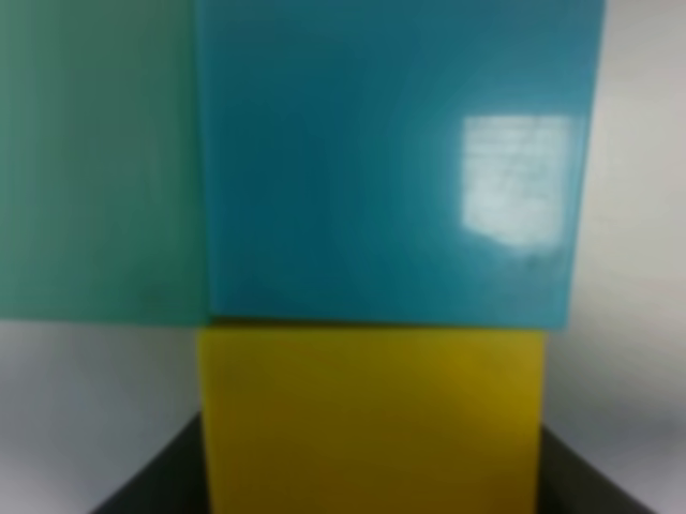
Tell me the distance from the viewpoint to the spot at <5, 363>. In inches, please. 4.7in.
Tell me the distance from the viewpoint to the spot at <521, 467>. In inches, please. 3.7in.
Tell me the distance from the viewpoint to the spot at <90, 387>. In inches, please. 4.8in.
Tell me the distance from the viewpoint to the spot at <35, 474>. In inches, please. 5.0in.
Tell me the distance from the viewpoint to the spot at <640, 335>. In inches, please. 4.6in.
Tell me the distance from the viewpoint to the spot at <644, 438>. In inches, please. 4.8in.
